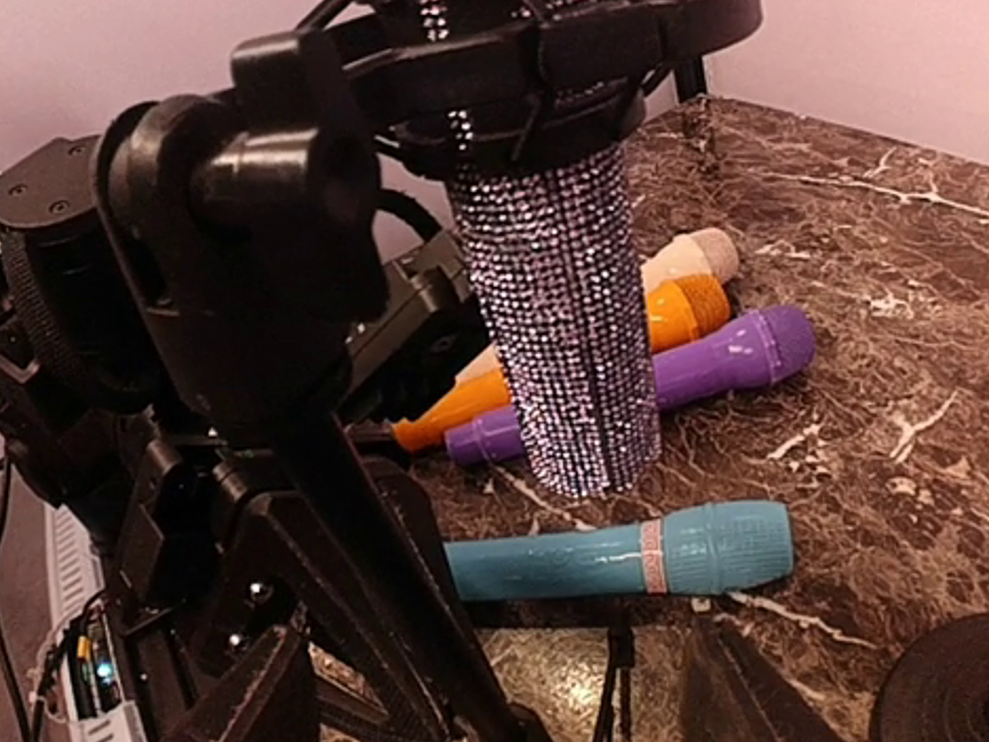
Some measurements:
1. Pulling the teal microphone seen at <711, 547> toward the side edge of the photo it's closest to: left or right?
right
2. Would an arrow drawn from the gripper pointing away from the teal microphone seen at <711, 547> aim to the left or right?
left
